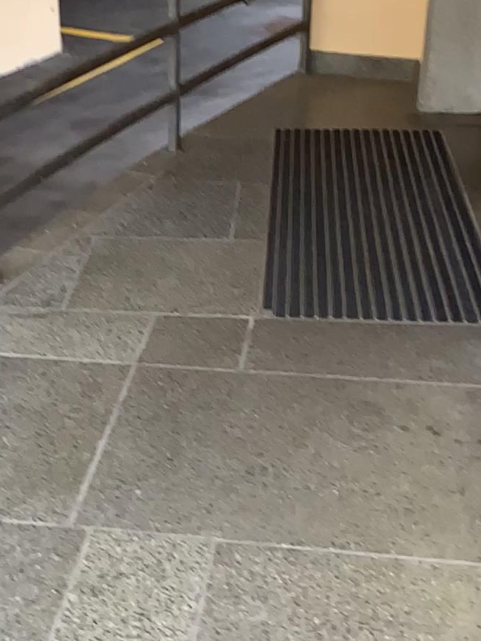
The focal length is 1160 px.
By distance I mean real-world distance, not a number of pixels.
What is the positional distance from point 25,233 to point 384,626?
1.88 m

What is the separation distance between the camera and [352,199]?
390 centimetres

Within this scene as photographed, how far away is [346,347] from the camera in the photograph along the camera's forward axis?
293 cm

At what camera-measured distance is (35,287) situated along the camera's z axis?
322cm

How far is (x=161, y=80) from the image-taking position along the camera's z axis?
4261 millimetres

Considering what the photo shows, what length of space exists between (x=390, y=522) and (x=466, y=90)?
9.26 ft

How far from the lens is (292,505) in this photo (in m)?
2.31

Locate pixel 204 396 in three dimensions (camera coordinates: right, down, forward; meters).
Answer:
(-0.08, 0.18, 2.70)

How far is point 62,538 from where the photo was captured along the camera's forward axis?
7.22 ft

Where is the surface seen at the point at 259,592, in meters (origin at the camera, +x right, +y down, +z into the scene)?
(0.03, 0.49, 2.07)

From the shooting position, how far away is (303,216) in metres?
3.75

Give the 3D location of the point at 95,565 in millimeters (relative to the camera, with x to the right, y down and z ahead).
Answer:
(-268, 453, 2126)

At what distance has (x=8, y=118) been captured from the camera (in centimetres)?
333

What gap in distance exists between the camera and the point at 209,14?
181 inches
